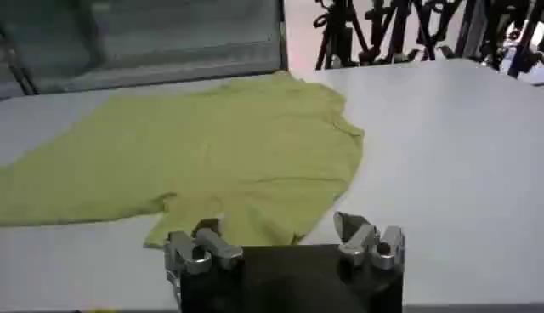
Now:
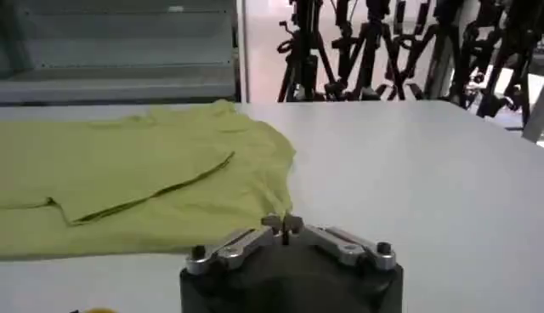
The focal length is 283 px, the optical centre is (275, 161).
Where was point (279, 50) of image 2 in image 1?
[315, 25]
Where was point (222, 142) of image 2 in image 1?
[291, 99]
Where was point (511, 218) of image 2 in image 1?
[489, 130]
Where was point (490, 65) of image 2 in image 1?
[526, 20]
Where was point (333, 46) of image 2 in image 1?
[366, 17]
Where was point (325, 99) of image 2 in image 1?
[359, 66]
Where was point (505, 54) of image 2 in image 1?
[539, 7]
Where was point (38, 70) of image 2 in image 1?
[112, 61]
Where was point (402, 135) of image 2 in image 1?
[423, 87]
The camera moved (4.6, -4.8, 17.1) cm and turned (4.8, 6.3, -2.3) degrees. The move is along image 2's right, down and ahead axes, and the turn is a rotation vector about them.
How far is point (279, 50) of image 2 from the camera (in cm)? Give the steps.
In image 1: (315, 25)
Lens distortion: small
Corrected for the turn = (315, 25) rotated by (-4.8, -6.3, 2.3) degrees = (287, 55)
Shift in x = 287 − 279 = 8 px, too small to triangulate
Estimated depth ≈ 118.7 cm
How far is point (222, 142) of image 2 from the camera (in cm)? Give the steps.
In image 1: (291, 99)
Lens distortion: small
Corrected for the turn = (291, 99) rotated by (-4.8, -6.3, 2.3) degrees = (262, 124)
Shift in x = 262 − 222 = 40 px
Pixels from centre = 262 − 275 = -13 px
Depth = (focal length × move right − pixels from centre × move ahead) ÷ shift = (283 × 4.6 − (-13) × 17.1) ÷ 40 = (1301.8 − (-222.3)) ÷ 40 = 1524.1 ÷ 40 = 38.1 cm
